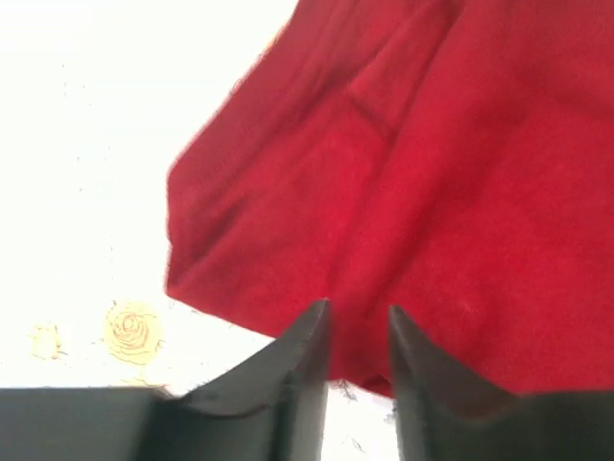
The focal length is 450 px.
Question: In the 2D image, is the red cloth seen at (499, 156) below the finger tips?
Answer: no

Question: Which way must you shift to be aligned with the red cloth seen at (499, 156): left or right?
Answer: right

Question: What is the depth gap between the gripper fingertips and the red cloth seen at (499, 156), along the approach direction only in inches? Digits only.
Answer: 2.6

